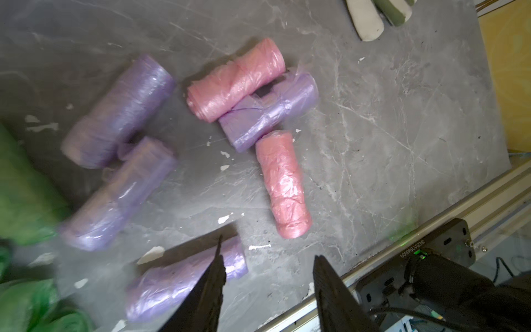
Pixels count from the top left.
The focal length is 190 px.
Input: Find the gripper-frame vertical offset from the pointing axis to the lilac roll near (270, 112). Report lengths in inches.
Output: up by 1.8 inches
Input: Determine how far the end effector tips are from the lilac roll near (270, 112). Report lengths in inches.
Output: approx. 5.1 inches
